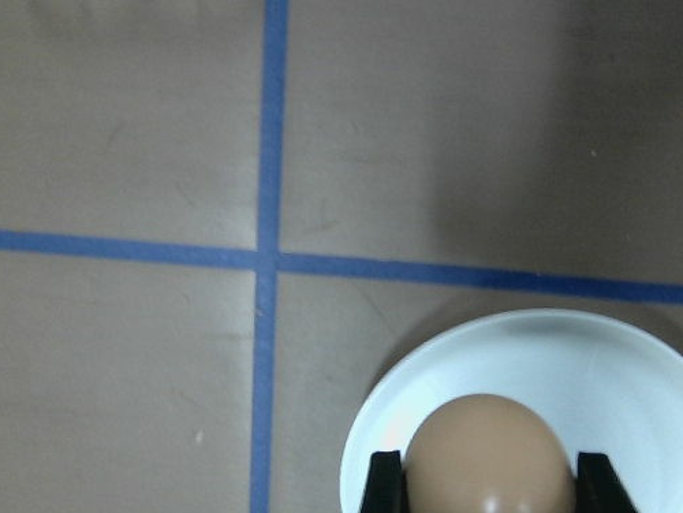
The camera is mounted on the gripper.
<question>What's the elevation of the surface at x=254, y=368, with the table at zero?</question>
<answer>0 mm.</answer>
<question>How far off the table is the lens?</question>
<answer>277 mm.</answer>
